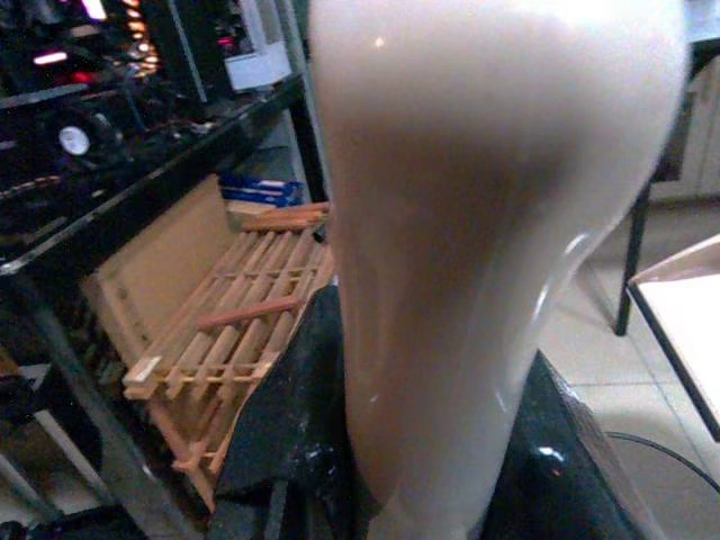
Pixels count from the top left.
Prompt: How far from the camera would you say point (186, 285) is?
A: 42.1 centimeters
B: 87.6 centimeters
C: 20.3 centimeters
Response: B

Prompt: Find the distance between point (186, 285) and point (88, 133).
A: 31.6 centimeters
B: 9.2 centimeters
C: 17.0 centimeters
D: 58.7 centimeters
Response: A

Prompt: Work out how far point (47, 296) is from the camera's viewpoint.
A: 55.2 centimeters
B: 10.9 centimeters
C: 32.1 centimeters
D: 18.7 centimeters
Response: A

Prompt: From the camera's point of view, is point (109, 167) or point (90, 287) farther away?
A: point (109, 167)
B: point (90, 287)
Response: A

